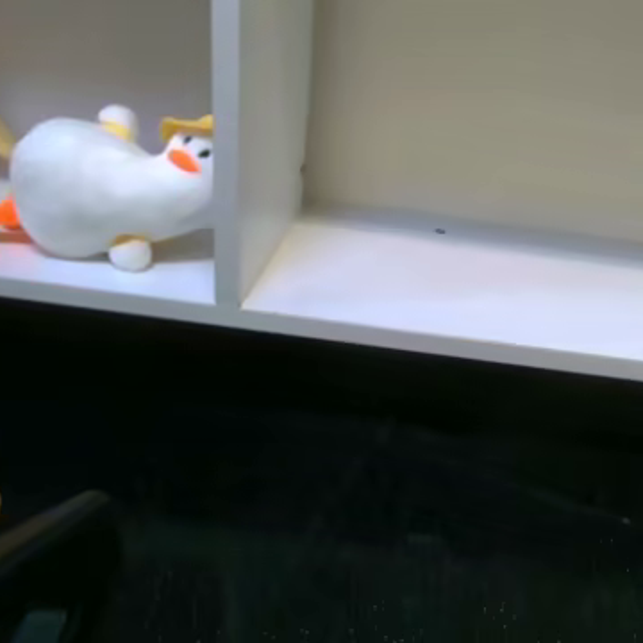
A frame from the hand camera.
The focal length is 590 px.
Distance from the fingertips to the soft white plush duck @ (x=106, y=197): 27.8 cm.
